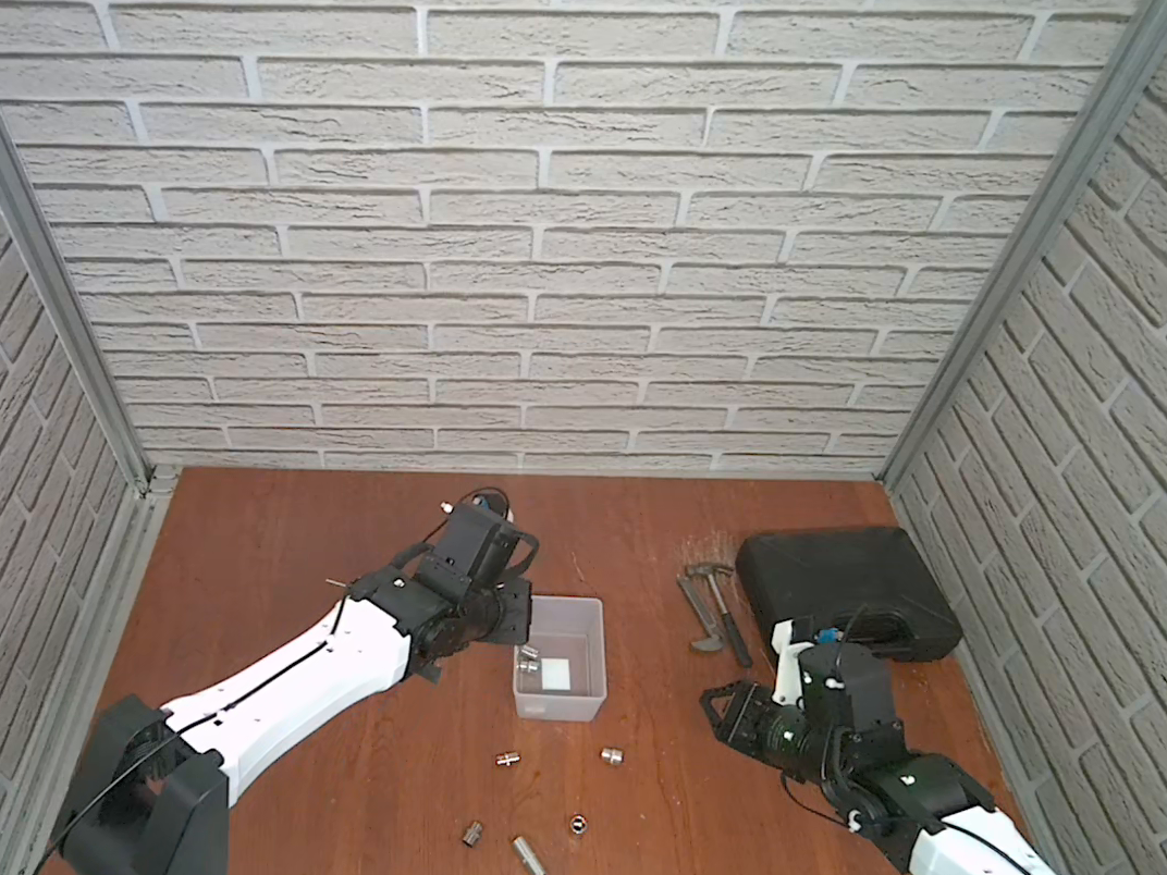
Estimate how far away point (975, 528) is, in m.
1.068
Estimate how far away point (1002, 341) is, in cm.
101.9
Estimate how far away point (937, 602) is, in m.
1.014
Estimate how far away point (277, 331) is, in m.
1.076
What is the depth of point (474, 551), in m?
0.651
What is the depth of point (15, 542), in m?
0.940
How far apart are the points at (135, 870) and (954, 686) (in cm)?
98.0
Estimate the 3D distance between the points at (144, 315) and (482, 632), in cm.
67.8
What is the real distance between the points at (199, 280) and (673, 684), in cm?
79.8
